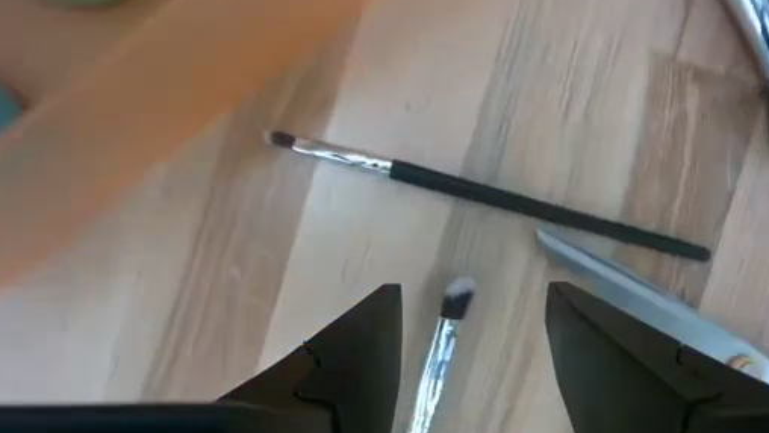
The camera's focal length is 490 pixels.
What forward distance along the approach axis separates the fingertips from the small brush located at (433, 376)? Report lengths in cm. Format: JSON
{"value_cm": 2.9}
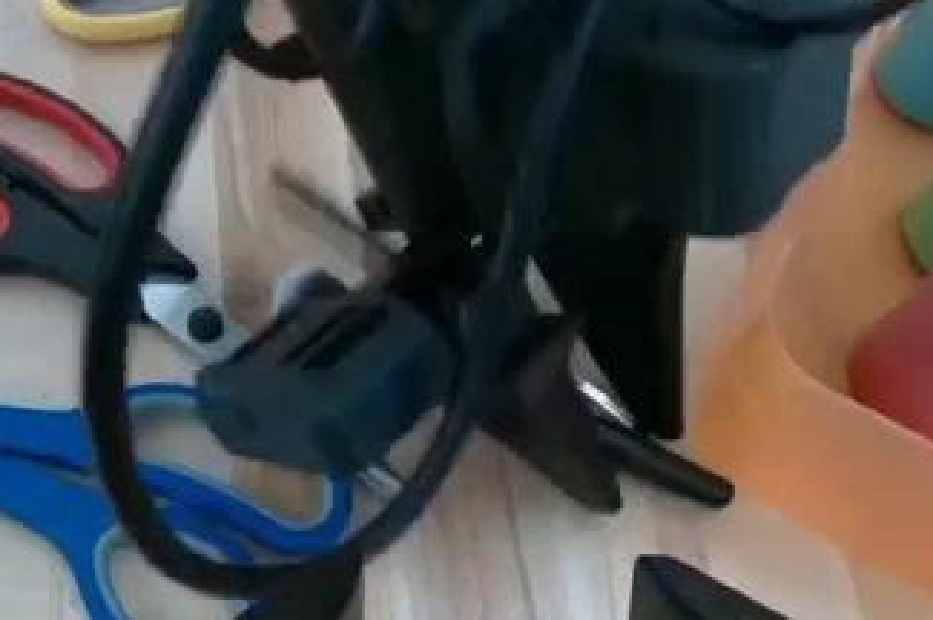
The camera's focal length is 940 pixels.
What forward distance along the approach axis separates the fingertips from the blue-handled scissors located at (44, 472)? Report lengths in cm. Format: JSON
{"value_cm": 12.3}
